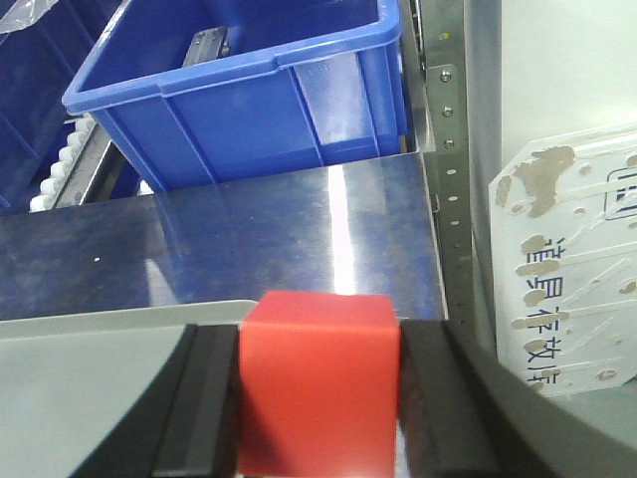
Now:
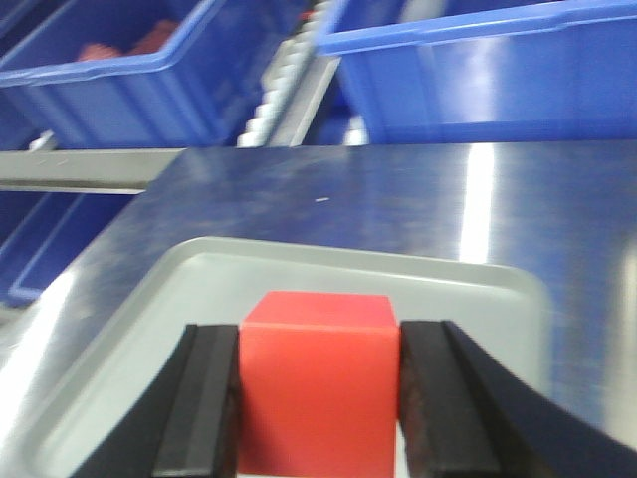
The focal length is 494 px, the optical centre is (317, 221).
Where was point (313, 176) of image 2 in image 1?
[91, 236]
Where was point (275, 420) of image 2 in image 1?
moved
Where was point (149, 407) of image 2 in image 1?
on the gripper
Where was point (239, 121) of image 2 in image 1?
[28, 185]
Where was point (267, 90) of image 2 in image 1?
[61, 146]
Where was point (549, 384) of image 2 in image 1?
hidden
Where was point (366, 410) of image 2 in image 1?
moved
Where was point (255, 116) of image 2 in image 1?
[47, 176]
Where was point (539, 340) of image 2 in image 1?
hidden
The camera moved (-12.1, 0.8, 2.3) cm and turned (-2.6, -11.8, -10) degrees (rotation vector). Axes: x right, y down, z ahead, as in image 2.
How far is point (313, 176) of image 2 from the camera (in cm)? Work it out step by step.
Same point in image 1: (91, 236)
Lens distortion: small
Corrected for the turn = (91, 236) rotated by (2.6, 11.8, 10) degrees = (207, 185)
Parallax in x = 207 - 313 = -106 px
Pixels from centre = 207 - 317 = -110 px
Depth = (focal length · move right - pixels from centre · move ahead) / parallax = (494 · (-12.1) - (-110) · 2.3) / (-106) = (-5977.4 - (-253)) / (-106) = -5724.4 / (-106) = 54.0 cm
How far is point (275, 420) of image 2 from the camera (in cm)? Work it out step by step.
Same point in image 1: it moved, so can't triangulate
Depth by eye ≈ 10.6 cm
